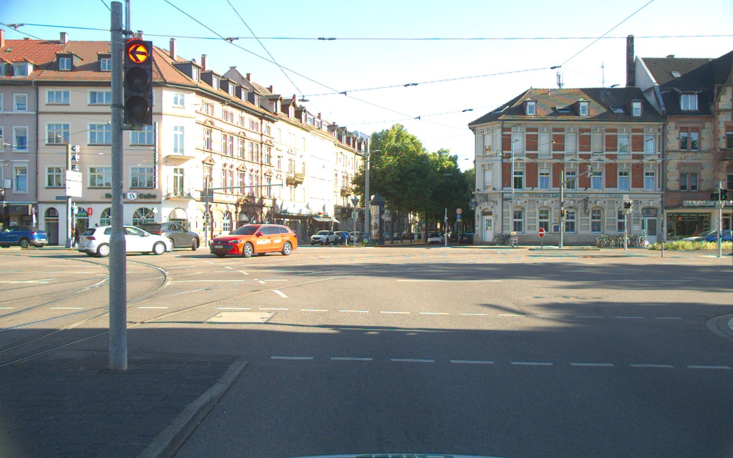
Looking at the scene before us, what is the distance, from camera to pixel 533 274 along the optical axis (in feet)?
61.9

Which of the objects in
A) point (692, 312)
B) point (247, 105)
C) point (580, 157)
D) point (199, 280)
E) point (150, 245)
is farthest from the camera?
point (247, 105)

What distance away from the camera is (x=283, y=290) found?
1359 centimetres

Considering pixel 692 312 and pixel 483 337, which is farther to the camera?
pixel 692 312

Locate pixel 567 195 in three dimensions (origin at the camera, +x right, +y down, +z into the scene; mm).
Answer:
(18305, -2701, 57809)

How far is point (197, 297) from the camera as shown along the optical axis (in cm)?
1238

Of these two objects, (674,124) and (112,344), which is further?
(674,124)

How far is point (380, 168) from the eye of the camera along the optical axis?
67744mm

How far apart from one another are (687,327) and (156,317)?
8353mm

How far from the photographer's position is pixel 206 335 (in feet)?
26.4

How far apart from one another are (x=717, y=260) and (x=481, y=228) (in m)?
33.9

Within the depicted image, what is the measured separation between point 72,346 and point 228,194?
5973 cm

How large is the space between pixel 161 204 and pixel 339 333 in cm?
5239

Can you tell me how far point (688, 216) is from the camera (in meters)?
58.2

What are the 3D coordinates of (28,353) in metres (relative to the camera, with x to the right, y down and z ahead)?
(-3.88, 1.38, 6.94)

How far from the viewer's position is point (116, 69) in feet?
20.2

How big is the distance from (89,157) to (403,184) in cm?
3218

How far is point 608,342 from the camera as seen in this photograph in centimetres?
836

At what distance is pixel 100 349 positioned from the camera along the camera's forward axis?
710 centimetres

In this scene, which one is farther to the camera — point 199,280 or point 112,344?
point 199,280

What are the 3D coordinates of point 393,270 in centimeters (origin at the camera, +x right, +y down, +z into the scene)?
(69, 141, 2017)

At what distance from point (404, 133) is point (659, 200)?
2725cm

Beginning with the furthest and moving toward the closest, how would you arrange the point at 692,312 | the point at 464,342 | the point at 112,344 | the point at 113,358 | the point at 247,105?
the point at 247,105, the point at 692,312, the point at 464,342, the point at 112,344, the point at 113,358
